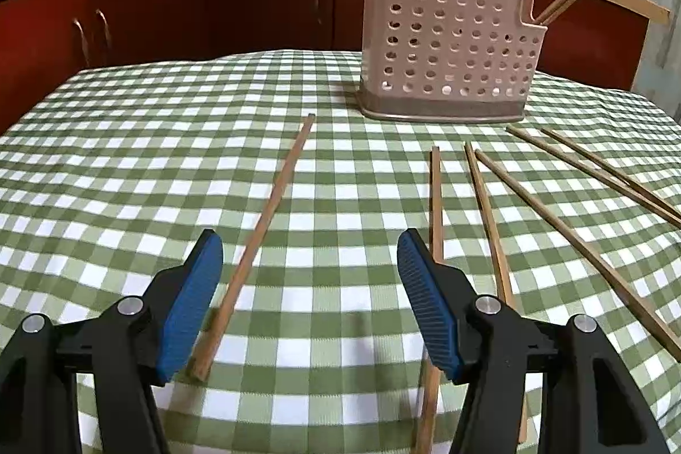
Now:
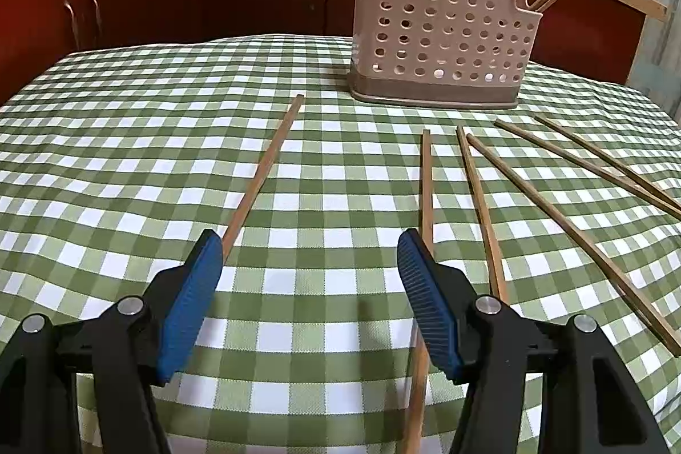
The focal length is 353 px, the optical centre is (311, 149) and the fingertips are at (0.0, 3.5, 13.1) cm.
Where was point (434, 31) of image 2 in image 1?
[442, 48]
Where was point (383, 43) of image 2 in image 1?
[392, 61]
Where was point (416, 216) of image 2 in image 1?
[427, 233]
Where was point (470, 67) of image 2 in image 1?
[477, 82]
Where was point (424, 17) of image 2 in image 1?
[431, 35]
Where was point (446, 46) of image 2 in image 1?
[453, 63]
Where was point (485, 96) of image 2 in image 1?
[492, 111]
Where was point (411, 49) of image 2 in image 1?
[420, 67]
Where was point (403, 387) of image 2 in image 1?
[416, 398]
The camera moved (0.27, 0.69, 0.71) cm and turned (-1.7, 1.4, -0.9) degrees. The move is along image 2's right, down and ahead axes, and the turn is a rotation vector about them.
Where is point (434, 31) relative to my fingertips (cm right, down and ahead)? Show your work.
In image 1: (442, 48)
Lens distortion: too large to triangulate
Estimated depth ≈ 27.5 cm
Right of the camera ≈ 10.4 cm
Down from the camera ≈ -10.0 cm
Offset = (right, down, depth) - fingertips = (10.4, -10.0, 27.5) - (0.0, 3.5, 13.1) = (10.4, -13.5, 14.4) cm
Between the fingers? no
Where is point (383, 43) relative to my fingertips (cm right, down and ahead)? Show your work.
In image 1: (392, 61)
Lens distortion: small
With the camera's turn undone = (392, 61) rotated by (1.7, -1.4, 0.9) degrees = (385, 52)
Disparity in y = 52 - 43 = 9 px, too small to triangulate
Estimated depth ≈ 28.5 cm
Right of the camera ≈ 6.1 cm
Down from the camera ≈ -9.0 cm
Offset = (right, down, depth) - fingertips = (6.1, -9.0, 28.5) - (0.0, 3.5, 13.1) = (6.1, -12.5, 15.4) cm
Between the fingers? no
